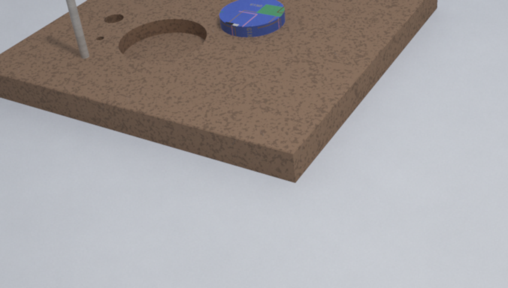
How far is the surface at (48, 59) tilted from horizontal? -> 0 deg.
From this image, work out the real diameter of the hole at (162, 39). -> 50 millimetres.
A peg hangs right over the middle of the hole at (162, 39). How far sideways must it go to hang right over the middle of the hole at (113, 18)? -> 47 millimetres.
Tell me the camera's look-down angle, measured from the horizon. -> 35 deg.
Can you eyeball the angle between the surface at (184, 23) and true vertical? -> 1 deg.
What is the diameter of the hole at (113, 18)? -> 12 millimetres.
